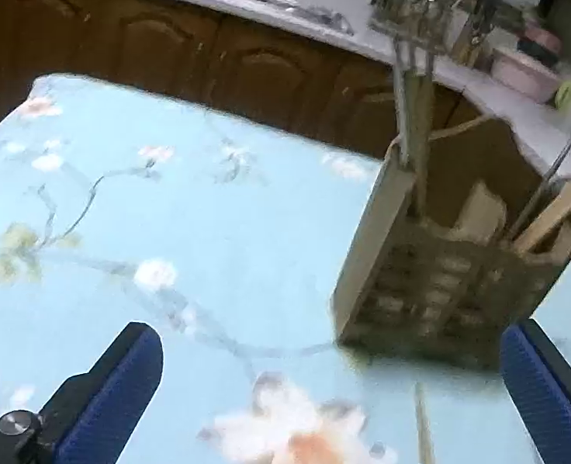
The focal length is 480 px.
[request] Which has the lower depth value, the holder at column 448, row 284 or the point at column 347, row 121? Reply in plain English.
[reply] For the holder at column 448, row 284 versus the point at column 347, row 121, closer to the camera is the holder at column 448, row 284.
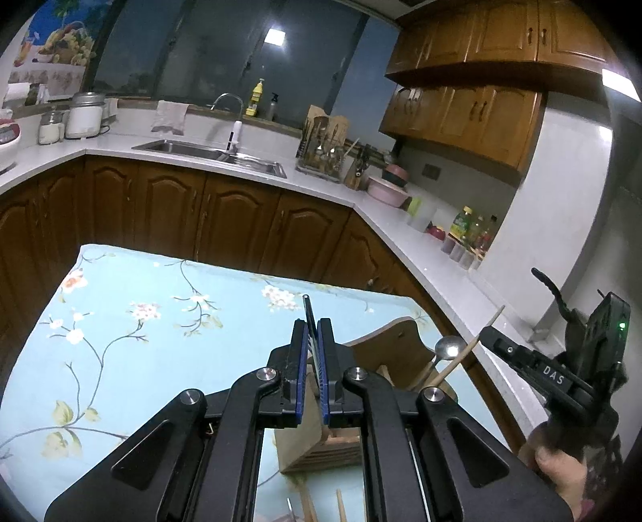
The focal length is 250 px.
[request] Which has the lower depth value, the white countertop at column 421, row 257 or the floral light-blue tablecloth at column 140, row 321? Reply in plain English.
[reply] For the white countertop at column 421, row 257 versus the floral light-blue tablecloth at column 140, row 321, closer to the camera is the floral light-blue tablecloth.
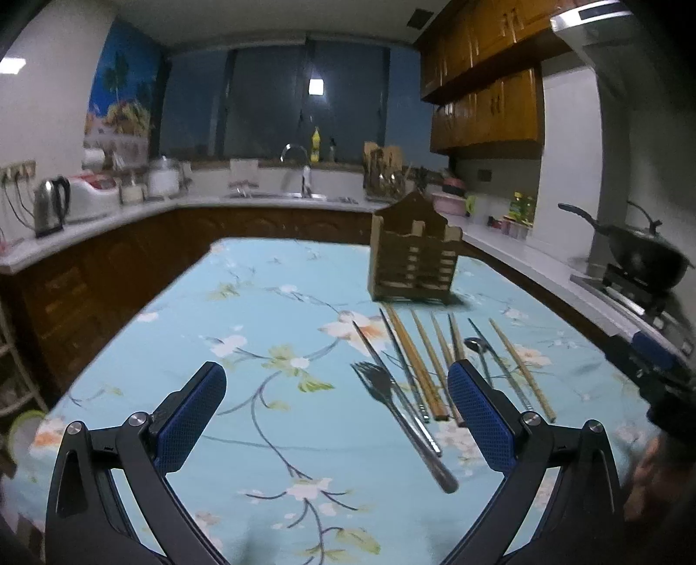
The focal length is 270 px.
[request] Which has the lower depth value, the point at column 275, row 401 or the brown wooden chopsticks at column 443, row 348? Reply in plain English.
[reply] For the point at column 275, row 401 versus the brown wooden chopsticks at column 443, row 348, closer to the camera is the point at column 275, row 401.
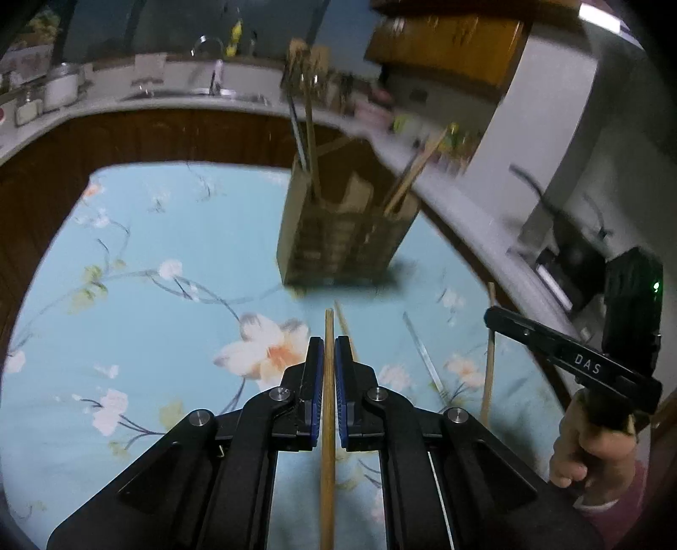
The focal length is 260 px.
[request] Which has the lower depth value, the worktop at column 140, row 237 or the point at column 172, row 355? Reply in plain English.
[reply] For the worktop at column 140, row 237 versus the point at column 172, row 355, closer to the camera is the point at column 172, row 355.
